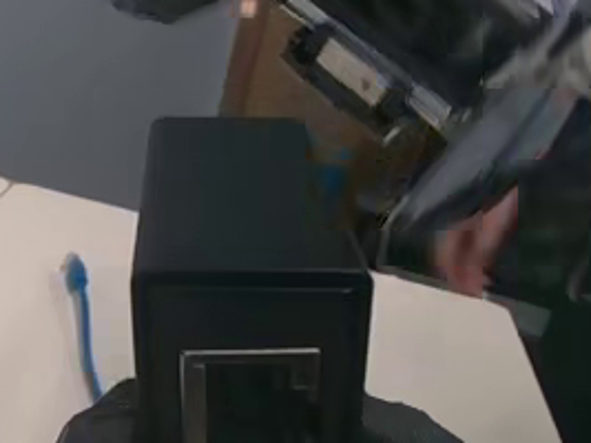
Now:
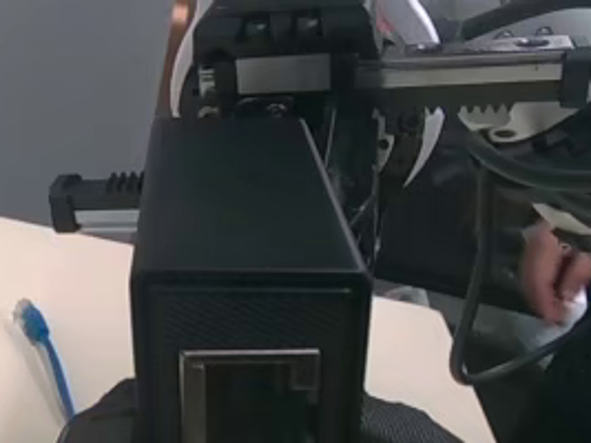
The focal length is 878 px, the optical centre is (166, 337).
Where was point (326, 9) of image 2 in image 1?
moved
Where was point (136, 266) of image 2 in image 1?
on the gripper
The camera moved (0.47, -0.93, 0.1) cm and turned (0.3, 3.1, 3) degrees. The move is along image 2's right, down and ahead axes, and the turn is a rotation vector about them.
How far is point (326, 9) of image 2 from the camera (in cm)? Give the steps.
Match in image 1: it moved, so can't triangulate
Estimated depth: about 16.8 cm
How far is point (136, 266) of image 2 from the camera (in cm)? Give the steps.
Match in image 1: it moves with the camera, so can't triangulate
Estimated depth: about 7.7 cm
